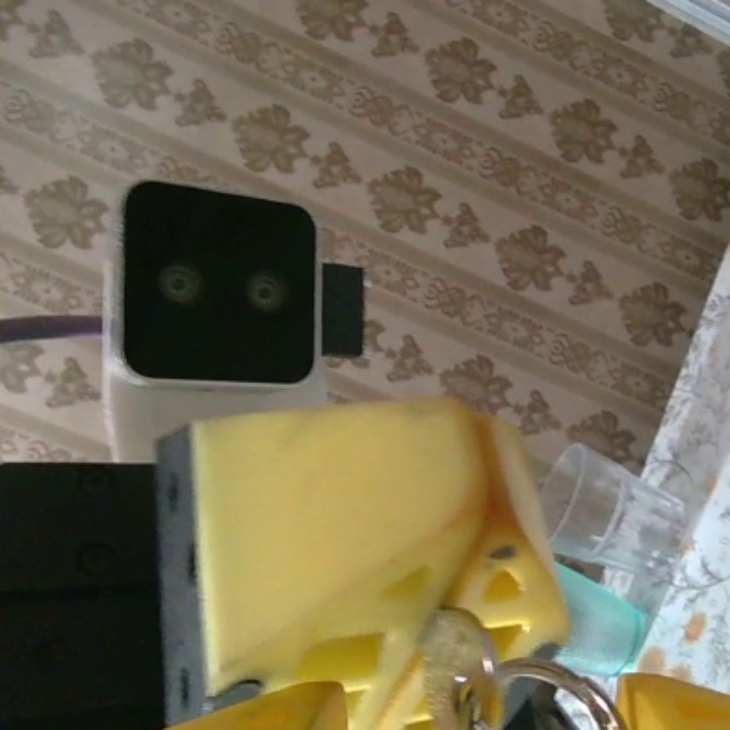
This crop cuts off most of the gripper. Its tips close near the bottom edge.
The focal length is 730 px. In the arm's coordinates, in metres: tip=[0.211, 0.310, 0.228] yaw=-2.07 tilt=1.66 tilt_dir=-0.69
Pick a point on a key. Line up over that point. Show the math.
Key: at (450, 647)
Going straight down, the gripper lands at: (480, 714)
Gap right in the picture ≈ 0.008 m (measured in the arm's xy plane; from this camera angle, the point appears left of the landing spot)
Gap up in the picture ≈ -0.002 m
Picture right, in the arm's axes = (cos(yaw), sin(yaw)) = (cos(-2.07), sin(-2.07)) = (-0.479, -0.878)
Picture up, in the arm's axes = (-sin(yaw), cos(yaw)) = (0.878, -0.479)
Move = gap right * picture right + gap up * picture up = 0.008 * (-0.479, -0.878) + (-0.002) * (0.878, -0.479) = (-0.006, -0.006) m
Goal = tip + move = (0.211, 0.310) + (-0.006, -0.006) = (0.205, 0.304) m
Length of the move = sqrt((-0.006)^2 + (-0.006)^2) = 0.008 m
Already lined up (within 0.02 m)? 0.008 < 0.02, so yes
